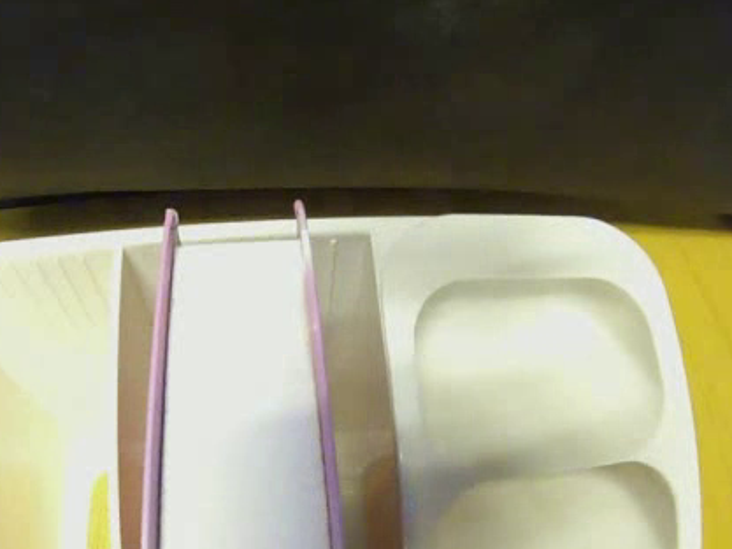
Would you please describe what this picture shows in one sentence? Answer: A white holder with several compartments has a white item with thin pinkish-purple sides, resembling a book, in one slot, with a dark area behind it.
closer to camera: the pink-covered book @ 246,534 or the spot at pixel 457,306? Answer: the pink-covered book @ 246,534
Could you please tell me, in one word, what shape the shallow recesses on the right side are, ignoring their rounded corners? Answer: Rectangular
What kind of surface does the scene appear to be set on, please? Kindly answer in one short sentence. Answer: It appears to be set on a yellowish surface, like a tabletop.
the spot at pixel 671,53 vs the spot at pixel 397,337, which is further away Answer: the spot at pixel 671,53
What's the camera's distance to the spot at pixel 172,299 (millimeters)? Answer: approximately 102 millimeters
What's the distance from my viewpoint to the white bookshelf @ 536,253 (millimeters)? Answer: approximately 187 millimeters
